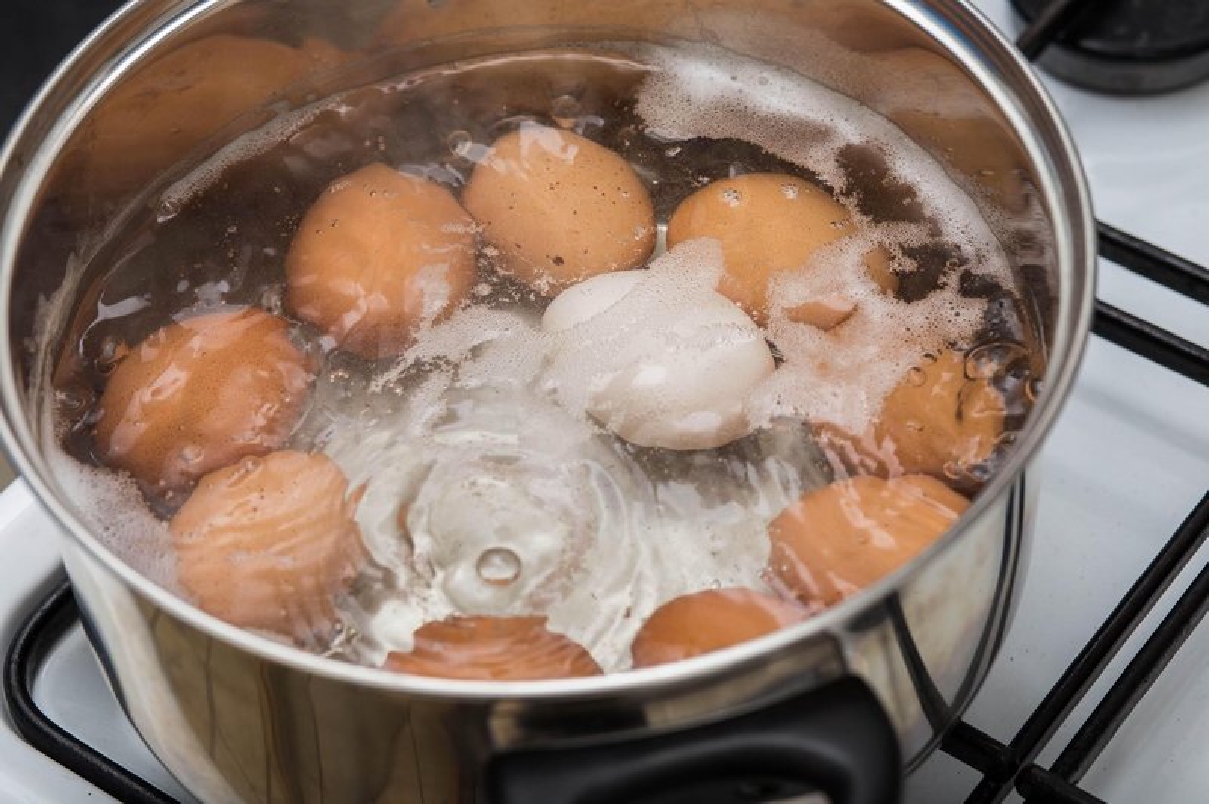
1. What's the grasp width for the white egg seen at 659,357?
5.1 cm
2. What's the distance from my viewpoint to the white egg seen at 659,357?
52.0 cm
